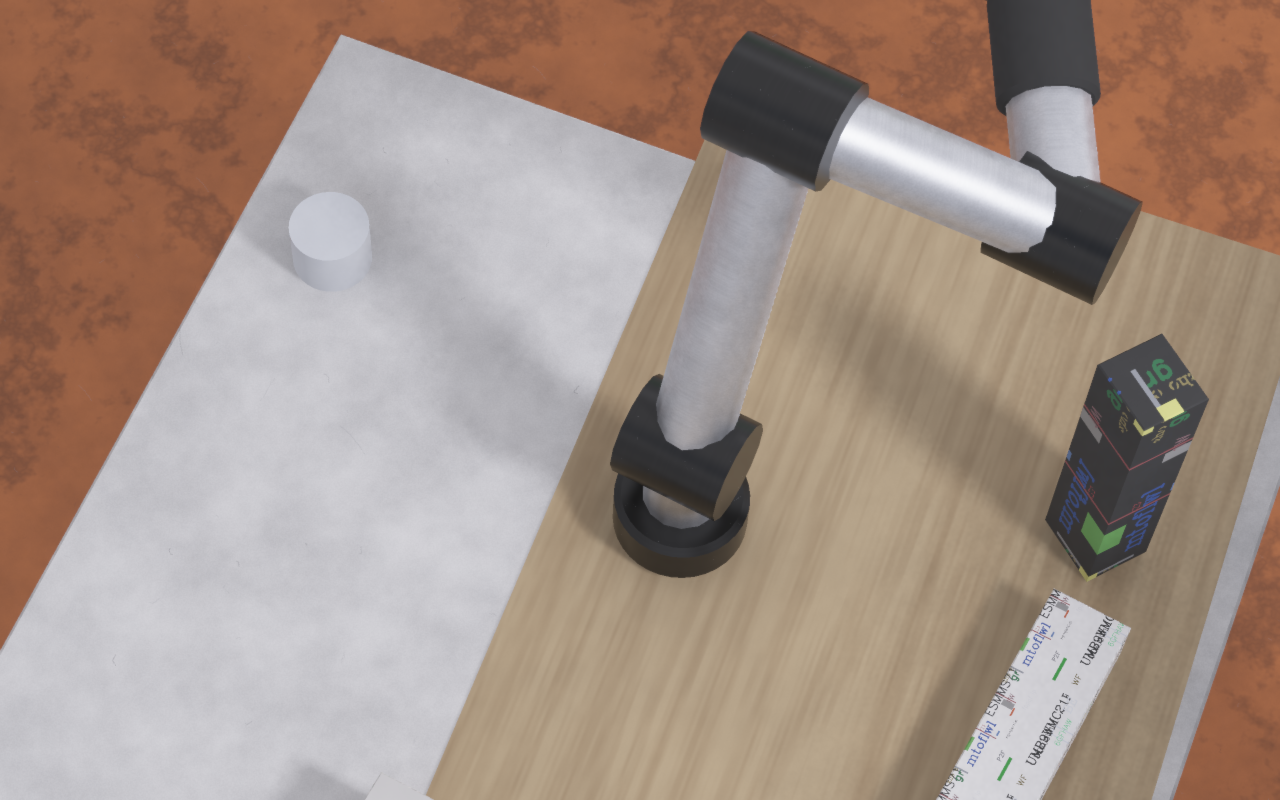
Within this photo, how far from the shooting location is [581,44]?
297.8cm

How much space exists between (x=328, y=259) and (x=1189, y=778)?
115.0cm

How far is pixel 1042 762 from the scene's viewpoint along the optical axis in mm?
1647

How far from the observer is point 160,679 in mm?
1696

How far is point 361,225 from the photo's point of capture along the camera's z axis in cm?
179.8

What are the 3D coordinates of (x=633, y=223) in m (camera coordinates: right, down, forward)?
(-0.004, -0.107, 1.846)

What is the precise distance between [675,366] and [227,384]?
1.021ft

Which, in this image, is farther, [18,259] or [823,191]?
[18,259]

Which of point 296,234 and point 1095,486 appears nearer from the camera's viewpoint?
point 1095,486

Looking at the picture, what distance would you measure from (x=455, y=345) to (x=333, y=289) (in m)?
0.08

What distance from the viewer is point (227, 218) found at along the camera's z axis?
9.422ft

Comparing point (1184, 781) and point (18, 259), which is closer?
point (1184, 781)

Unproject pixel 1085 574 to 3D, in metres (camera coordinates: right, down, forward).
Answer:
(0.254, 0.100, 1.737)

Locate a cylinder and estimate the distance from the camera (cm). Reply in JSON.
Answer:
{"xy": [330, 241], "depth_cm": 179.2}

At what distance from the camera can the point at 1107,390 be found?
1.60 meters

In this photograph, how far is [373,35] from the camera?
117.16 inches

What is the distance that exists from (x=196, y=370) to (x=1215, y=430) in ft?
1.97

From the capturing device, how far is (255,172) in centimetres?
289.7
